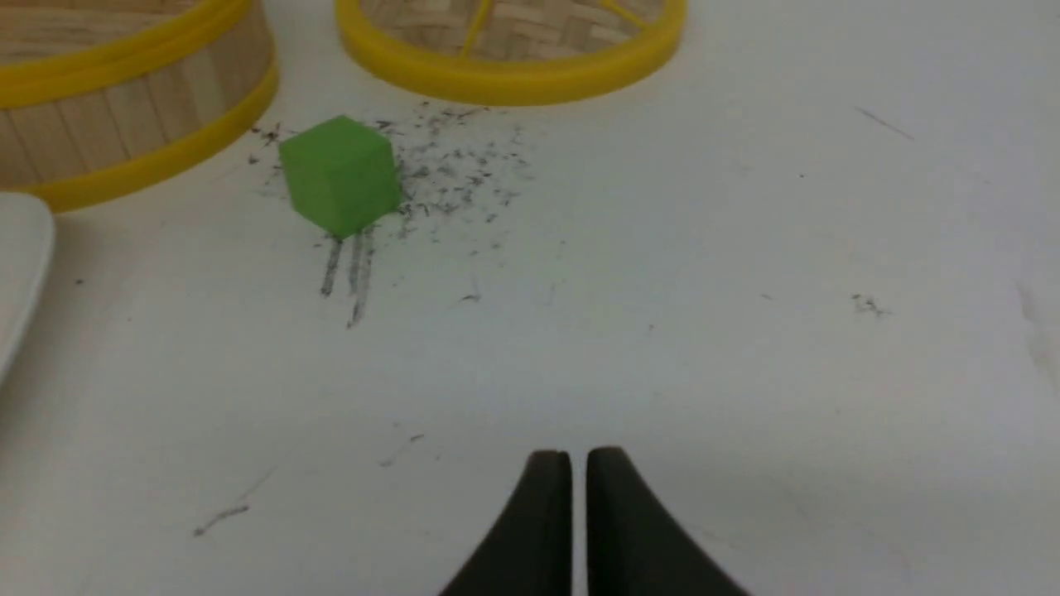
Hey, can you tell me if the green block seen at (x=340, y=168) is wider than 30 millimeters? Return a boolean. True
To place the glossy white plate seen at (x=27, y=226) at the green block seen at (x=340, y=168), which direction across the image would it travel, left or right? right
